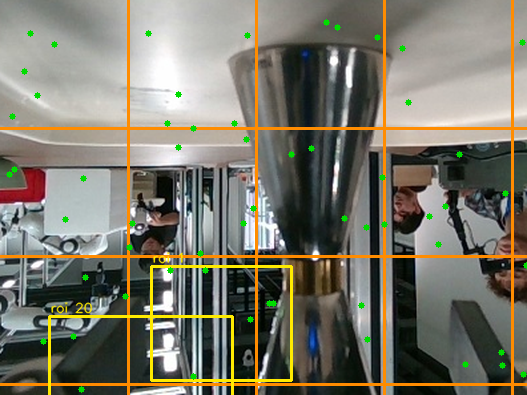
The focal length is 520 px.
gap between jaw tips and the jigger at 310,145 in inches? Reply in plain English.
Right now, the jigger at 310,145 is 3.1 inches from the gripper tips.
